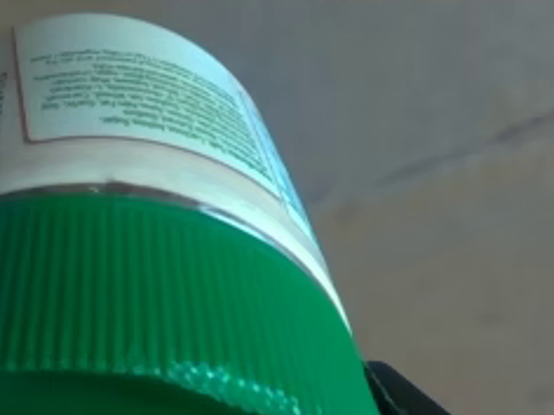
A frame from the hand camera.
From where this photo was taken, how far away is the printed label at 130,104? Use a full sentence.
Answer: From the look of it, the printed label at 130,104 is 4 inches from the camera.
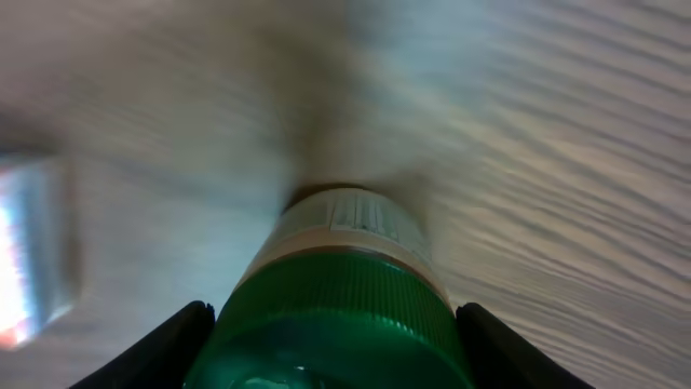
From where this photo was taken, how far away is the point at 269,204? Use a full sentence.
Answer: From the look of it, the point at 269,204 is 6 inches from the camera.
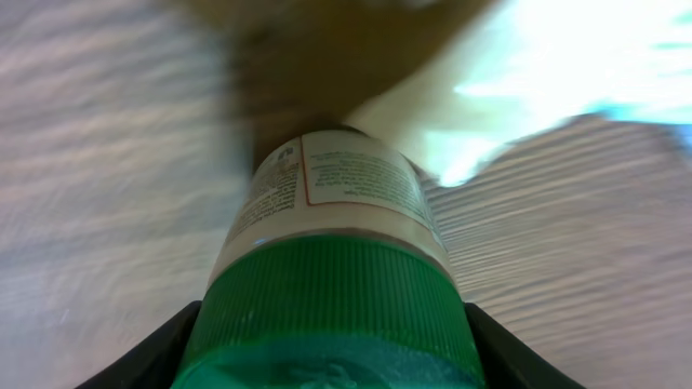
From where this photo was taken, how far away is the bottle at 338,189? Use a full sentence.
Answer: From the look of it, the bottle at 338,189 is 3 inches from the camera.
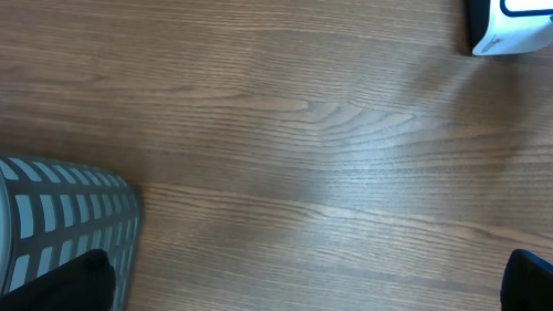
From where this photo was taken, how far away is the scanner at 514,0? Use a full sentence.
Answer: From the look of it, the scanner at 514,0 is 14 inches from the camera.
